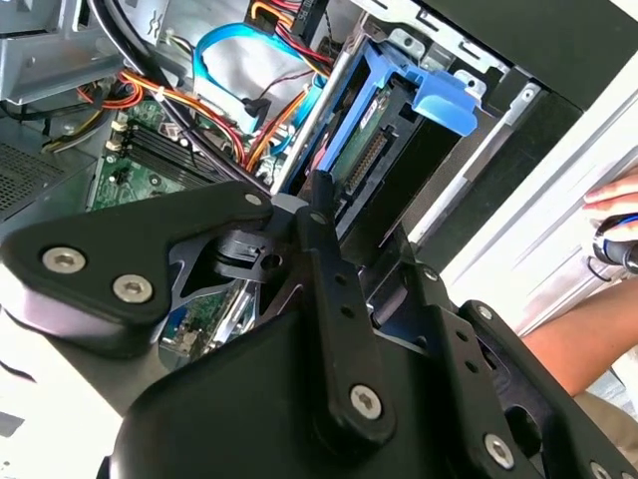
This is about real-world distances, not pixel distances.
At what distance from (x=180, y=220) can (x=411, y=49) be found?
13.9cm

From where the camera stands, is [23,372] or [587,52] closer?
[23,372]

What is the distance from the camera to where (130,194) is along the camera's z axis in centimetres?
38.7

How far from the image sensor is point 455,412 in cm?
7.3

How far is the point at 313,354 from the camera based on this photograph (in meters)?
0.075

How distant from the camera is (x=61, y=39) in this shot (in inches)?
8.90

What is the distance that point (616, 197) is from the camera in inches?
14.00

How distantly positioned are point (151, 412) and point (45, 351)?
0.023 m

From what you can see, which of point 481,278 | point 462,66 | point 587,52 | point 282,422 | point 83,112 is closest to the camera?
point 282,422

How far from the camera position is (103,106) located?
306 millimetres

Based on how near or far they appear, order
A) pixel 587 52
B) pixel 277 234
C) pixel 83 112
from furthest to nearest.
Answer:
pixel 83 112 → pixel 587 52 → pixel 277 234

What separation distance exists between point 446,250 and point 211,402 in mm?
176

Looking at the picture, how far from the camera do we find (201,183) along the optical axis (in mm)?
370

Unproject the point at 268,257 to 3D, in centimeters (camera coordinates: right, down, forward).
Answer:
(-1.4, 0.6, 11.4)

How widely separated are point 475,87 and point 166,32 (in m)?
0.230

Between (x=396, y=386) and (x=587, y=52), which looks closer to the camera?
(x=396, y=386)

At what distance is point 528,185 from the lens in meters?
0.374

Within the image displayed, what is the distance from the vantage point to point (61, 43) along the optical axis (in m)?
0.228

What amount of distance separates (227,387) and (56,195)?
34.5cm

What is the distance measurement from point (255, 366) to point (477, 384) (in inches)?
1.81

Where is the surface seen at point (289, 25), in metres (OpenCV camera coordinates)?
(-0.012, -0.090, 0.166)

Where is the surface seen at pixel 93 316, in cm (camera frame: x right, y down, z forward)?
(-3.6, 1.3, 6.2)

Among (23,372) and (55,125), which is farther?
(55,125)
